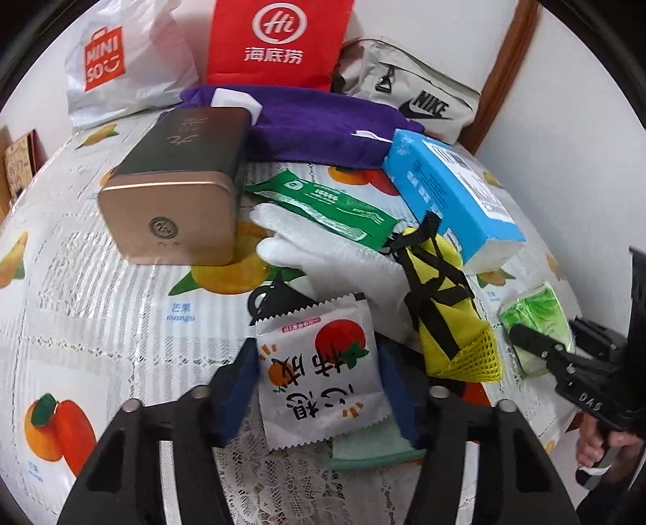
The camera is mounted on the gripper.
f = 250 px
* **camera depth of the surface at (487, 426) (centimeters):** 5.7
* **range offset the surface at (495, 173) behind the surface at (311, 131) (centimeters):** 34.4
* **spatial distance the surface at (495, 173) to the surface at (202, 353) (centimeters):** 81.4
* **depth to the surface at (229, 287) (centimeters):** 14.0
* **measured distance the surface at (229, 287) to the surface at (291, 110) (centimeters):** 32.3
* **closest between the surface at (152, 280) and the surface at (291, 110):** surface at (152, 280)
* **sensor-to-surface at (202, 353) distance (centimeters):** 11.5
